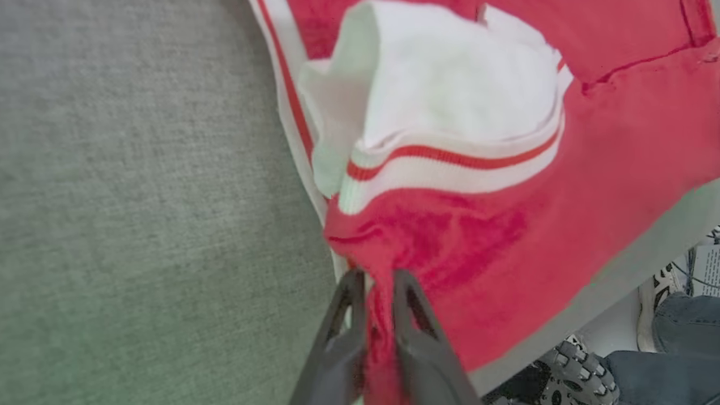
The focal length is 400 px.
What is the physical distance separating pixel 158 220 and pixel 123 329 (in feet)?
0.104

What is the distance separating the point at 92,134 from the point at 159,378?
7.1 cm

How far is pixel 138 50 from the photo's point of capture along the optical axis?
4.56 inches

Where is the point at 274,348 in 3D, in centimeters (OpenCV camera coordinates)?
(-2.8, 4.8, 13.2)

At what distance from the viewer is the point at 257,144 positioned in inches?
5.09

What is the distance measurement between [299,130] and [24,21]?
7.5cm

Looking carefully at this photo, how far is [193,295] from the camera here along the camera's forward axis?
12.0cm

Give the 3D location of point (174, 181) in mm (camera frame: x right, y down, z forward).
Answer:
(-53, -6, 118)

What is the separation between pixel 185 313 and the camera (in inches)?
4.70

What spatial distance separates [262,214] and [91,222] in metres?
0.045

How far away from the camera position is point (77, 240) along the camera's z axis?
0.351ft

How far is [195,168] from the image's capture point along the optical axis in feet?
0.396

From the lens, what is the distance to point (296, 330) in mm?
135

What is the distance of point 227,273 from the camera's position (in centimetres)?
12.5

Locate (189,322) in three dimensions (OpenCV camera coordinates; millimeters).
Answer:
(-51, 36, 120)

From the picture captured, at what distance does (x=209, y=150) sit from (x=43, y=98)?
1.65 inches

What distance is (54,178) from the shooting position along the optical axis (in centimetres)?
10.6

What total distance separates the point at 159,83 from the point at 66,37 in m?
0.024
